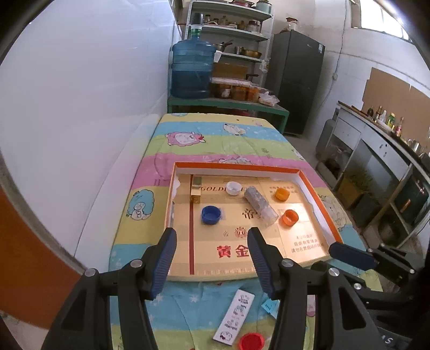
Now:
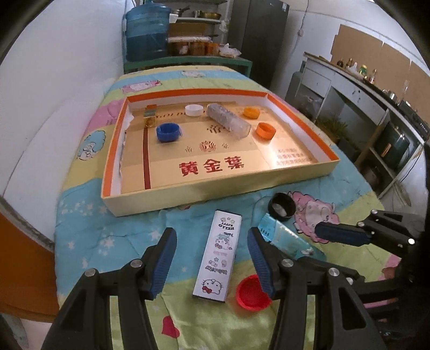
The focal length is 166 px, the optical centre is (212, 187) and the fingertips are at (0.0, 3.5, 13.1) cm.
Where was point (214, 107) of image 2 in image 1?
[251, 191]
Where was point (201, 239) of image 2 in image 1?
[225, 306]
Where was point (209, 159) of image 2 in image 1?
[240, 245]
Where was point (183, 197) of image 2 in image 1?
[218, 276]
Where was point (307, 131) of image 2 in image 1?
[324, 214]
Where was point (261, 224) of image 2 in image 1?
[267, 302]
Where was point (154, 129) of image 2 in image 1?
[199, 206]
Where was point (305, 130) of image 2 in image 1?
[323, 214]
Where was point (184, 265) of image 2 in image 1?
[211, 320]
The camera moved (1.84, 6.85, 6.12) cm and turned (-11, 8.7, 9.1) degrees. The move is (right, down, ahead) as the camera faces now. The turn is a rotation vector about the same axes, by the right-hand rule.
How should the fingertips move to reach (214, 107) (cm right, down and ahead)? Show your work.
In image 1: (251, 191)
Lens distortion: too large to triangulate
Depth by eye ≈ 23.9 cm
Right of the camera ≈ 0.2 cm
Down from the camera ≈ -12.7 cm
From the fingertips = (right, down, depth) − fingertips = (0.2, -12.7, 23.9) − (0.0, 3.5, 13.1) = (0.2, -16.2, 10.8) cm
Is that point where the fingertips would close? no
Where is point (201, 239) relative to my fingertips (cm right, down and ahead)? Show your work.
In image 1: (225, 306)
Lens distortion: too large to triangulate
Depth by eye ≈ 13.6 cm
Right of the camera ≈ -1.0 cm
Down from the camera ≈ 4.4 cm
From the fingertips = (right, down, depth) − fingertips = (-1.0, 4.4, 13.6) − (0.0, 3.5, 13.1) = (-1.0, 0.9, 0.5) cm
Is that point where the fingertips would close? maybe
